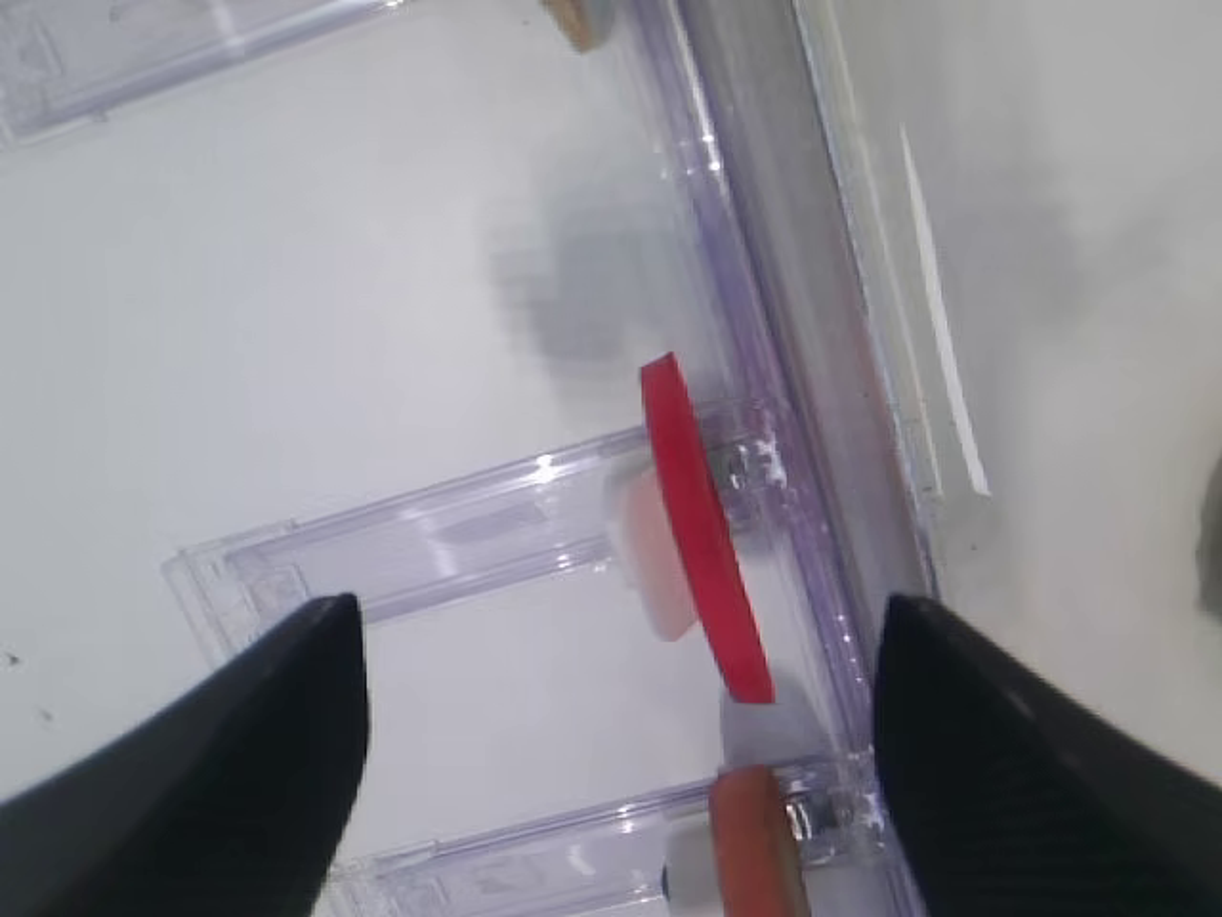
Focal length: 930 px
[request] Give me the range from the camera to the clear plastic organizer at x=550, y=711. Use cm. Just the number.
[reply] 28.1
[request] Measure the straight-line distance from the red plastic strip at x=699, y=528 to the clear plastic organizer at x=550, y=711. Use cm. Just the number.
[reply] 13.1
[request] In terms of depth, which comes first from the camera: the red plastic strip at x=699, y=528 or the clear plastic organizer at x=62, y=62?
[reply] red plastic strip
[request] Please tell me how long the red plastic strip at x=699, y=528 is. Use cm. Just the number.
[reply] 7.3
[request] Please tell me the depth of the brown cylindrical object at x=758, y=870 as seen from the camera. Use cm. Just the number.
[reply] 21.7
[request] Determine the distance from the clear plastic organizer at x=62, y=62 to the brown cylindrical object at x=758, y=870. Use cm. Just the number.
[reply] 25.6
